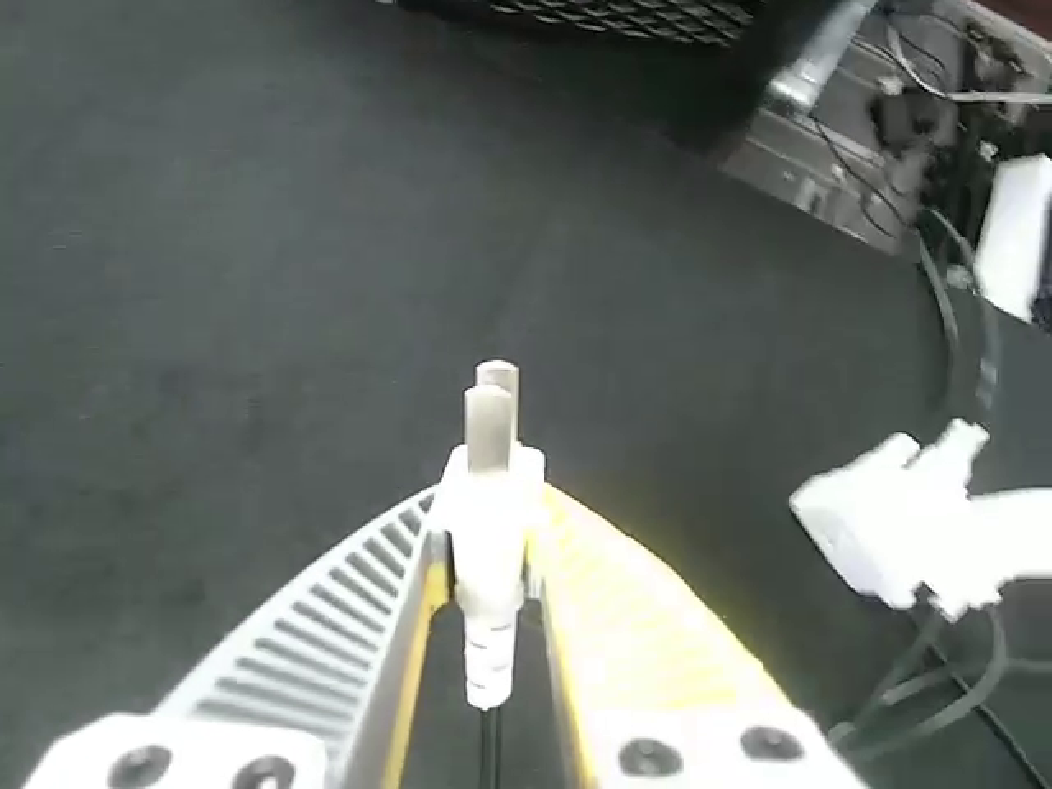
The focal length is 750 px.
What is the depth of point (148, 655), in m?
0.261
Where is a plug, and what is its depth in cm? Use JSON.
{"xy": [493, 477], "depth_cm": 11.7}
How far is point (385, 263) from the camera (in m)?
0.315
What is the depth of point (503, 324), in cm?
31.7
